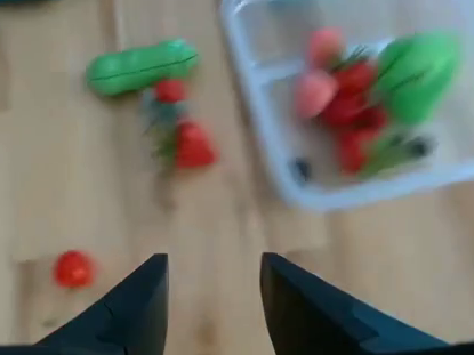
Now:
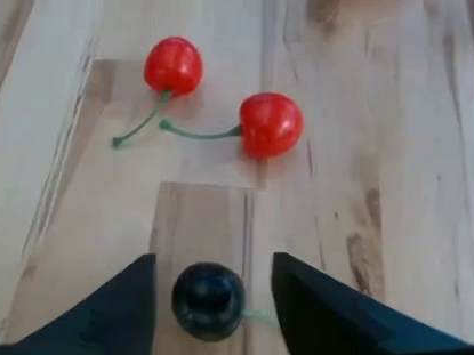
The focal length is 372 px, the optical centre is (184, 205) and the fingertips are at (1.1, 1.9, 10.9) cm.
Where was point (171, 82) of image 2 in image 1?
[74, 283]
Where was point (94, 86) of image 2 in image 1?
[22, 283]
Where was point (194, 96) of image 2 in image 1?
[90, 282]
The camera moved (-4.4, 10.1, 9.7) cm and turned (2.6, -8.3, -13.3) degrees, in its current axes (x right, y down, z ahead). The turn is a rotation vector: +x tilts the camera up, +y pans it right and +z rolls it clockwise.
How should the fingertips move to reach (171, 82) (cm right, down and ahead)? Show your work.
Match in image 1: (74, 283)
Lens distortion: small
Corrected for the turn = (74, 283) rotated by (-2.6, 8.3, 13.3) degrees = (113, 277)
Disparity in y = 277 - 82 = 195 px
Pixels from centre = 277 - 205 = 72 px
Depth = (focal length * move down - pixels from centre * move ahead) / disparity = (372 * 10.1 - 72 * 9.7) / 195 = (3757.2 - 698.4) / 195 = 3058.8 / 195 = 15.7 cm
Right of the camera = (x - centre x) * depth / focal length = (171 - 184) * 15.7 / 372 = -0.5 cm
Down from the camera = (y - centre y) * depth / focal length = (82 - 205) * 15.7 / 372 = -5.2 cm
From the fingertips = (right, down, depth) - fingertips = (-0.5, -5.2, 15.7) - (1.1, 1.9, 10.9) = (-1.6, -7.1, 4.8) cm
Between the fingers? no
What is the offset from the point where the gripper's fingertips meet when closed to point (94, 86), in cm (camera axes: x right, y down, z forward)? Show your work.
Match in image 1: (22, 283)
Lens distortion: small
Corrected for the turn = (22, 283) rotated by (-2.6, 8.3, 13.3) degrees = (67, 264)
Disparity in y = 264 - 86 = 178 px
Pixels from centre = 264 - 205 = 59 px
Depth = (focal length * move down - pixels from centre * move ahead) / disparity = (372 * 10.1 - 59 * 9.7) / 178 = (3757.2 - 572.3) / 178 = 3184.9 / 178 = 17.9 cm
Right of the camera = (x - centre x) * depth / focal length = (94 - 184) * 17.9 / 372 = -4.3 cm
Down from the camera = (y - centre y) * depth / focal length = (86 - 205) * 17.9 / 372 = -5.7 cm
From the fingertips = (right, down, depth) - fingertips = (-4.3, -5.7, 17.9) - (1.1, 1.9, 10.9) = (-5.4, -7.6, 7.0) cm
Between the fingers? no
